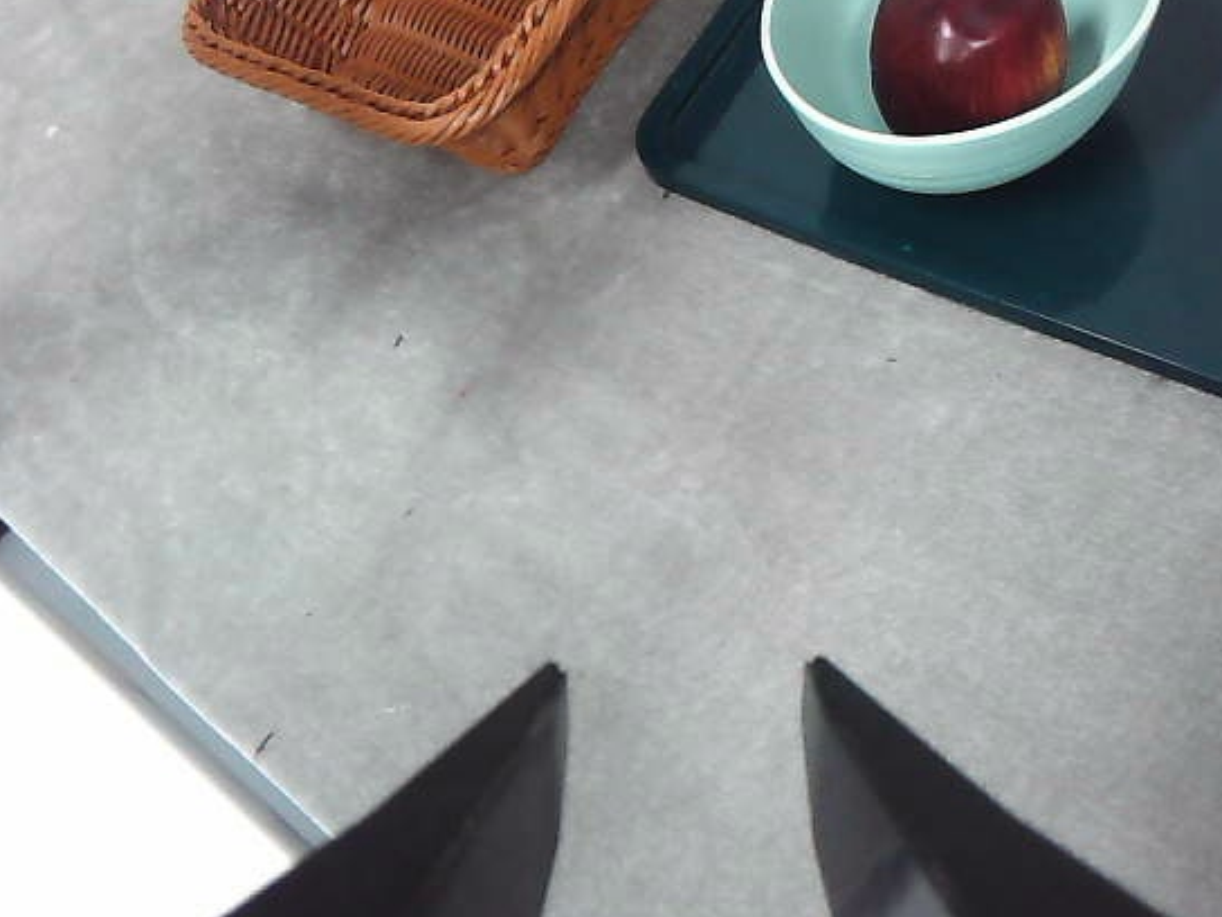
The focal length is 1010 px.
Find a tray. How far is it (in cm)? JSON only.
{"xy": [1205, 210], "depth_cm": 31.5}
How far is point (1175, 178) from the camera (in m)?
0.32
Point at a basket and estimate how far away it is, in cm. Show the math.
Location: (427, 30)
Edges: (185, 43), (621, 43)
Size in pixels = 621 - 185 = 436 px
Actual size ≈ 18.6 cm
Depth = focal length · actual size / size in pixels = 1010 · 18.6 / 436 = 43.1 cm
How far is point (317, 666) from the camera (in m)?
0.36
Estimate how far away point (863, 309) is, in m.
0.34
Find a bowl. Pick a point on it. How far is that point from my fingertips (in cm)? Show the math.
Where the fingertips would meet: at (688, 694), depth ≈ 12.3 cm
Bowl: at (841, 86), depth ≈ 35.7 cm
Forward = object depth - fingertip depth = 35.7 - 12.3 = 23.4 cm
Right of the fingertips ≈ 5.5 cm
Down from the fingertips ≈ -15.8 cm
Distance = √(forward² + right² + down²) = √(23.4² + 5.5² + (-15.8)²) = 28.8 cm
